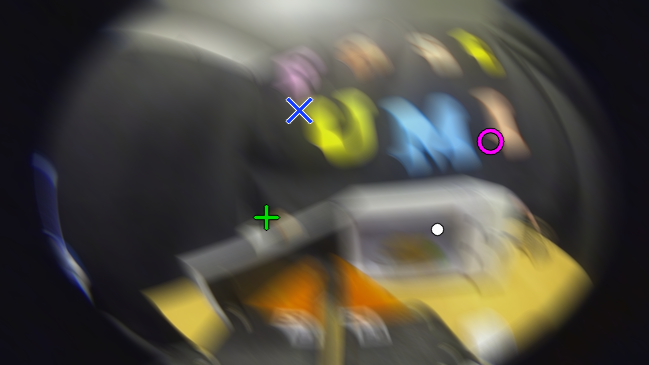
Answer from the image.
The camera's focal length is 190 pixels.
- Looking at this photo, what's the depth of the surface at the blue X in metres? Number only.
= 1.001
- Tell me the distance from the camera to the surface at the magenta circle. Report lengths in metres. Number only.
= 0.594
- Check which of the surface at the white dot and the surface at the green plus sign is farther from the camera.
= surface at the green plus sign
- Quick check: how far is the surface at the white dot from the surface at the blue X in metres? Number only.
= 0.927
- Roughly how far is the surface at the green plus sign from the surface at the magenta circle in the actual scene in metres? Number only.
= 1.261
